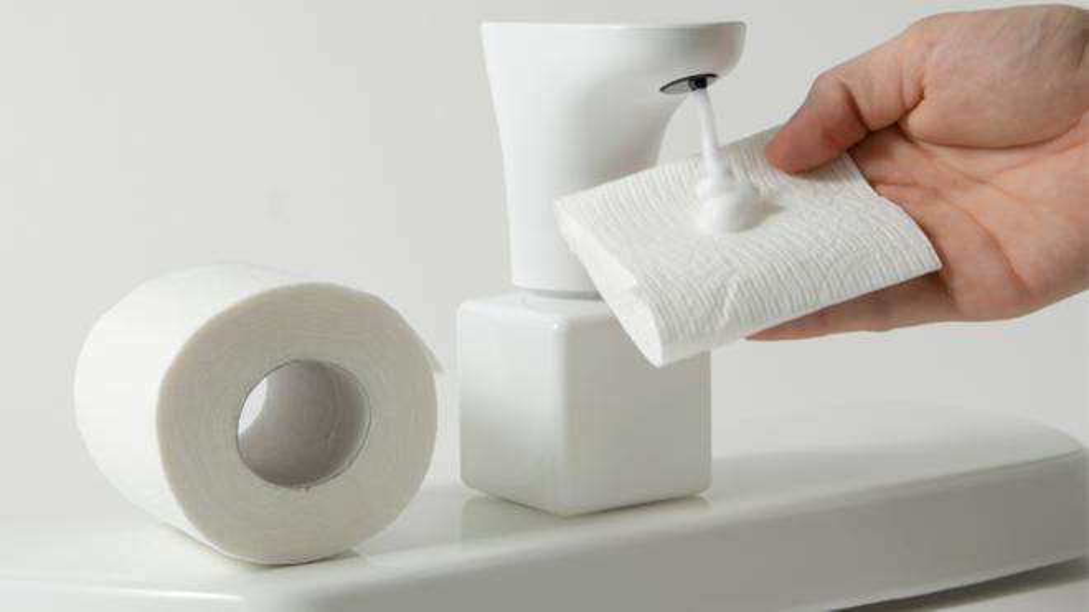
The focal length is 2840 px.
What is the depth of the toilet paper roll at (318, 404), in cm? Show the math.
Endpoints: (75, 413), (436, 413)
Physical size ≈ 12.3 cm
Size in the image = 436 - 75 = 361 px
Distance from the camera = focal length · physical size / size in the image = 2840 · 12.3 / 361 = 96.8 cm
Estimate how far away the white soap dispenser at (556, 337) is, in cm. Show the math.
Endpoints: (612, 24), (575, 514)
Physical size ≈ 17.8 cm
Size in the image = √((612 - 575)² + (514 - 24)²) = 491 px
Distance from the camera = focal length · physical size / size in the image = 2840 · 17.8 / 491 = 103.0 cm
